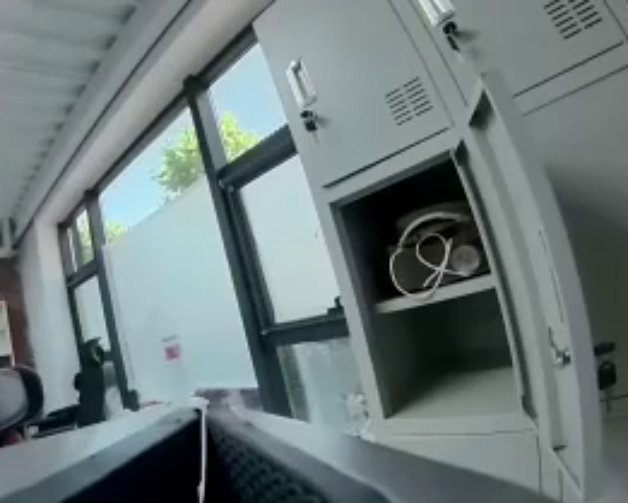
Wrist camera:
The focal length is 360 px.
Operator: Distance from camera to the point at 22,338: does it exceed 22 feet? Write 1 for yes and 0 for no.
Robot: 0
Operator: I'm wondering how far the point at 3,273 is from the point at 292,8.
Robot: ~14.7 feet
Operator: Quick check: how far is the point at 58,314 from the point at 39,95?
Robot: ~7.5 feet
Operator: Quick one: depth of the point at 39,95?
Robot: ~5.9 feet
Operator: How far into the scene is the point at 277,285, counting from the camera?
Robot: ~5.8 feet
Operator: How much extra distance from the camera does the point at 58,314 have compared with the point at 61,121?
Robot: ~3.0 feet
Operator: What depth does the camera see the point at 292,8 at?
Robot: ~2.3 feet
